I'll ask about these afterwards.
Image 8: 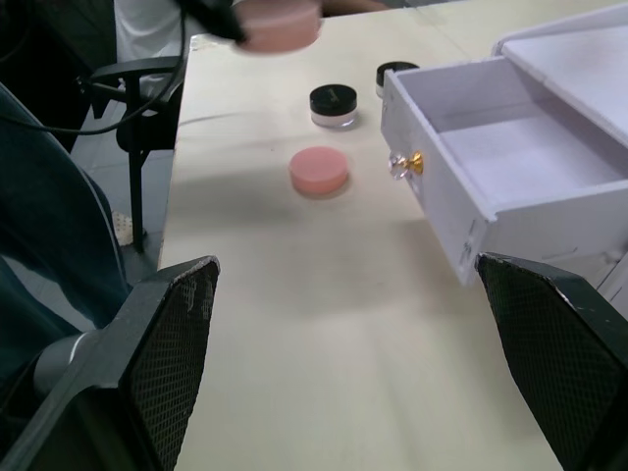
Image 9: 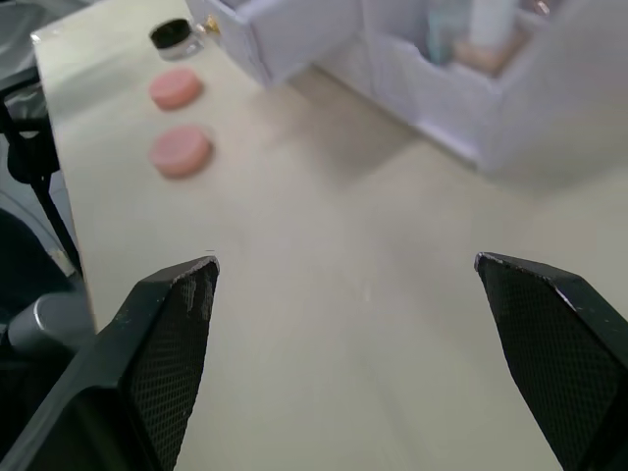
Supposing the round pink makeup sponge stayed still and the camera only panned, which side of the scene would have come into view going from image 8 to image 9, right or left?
right
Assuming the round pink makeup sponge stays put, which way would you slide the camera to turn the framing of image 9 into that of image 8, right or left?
left
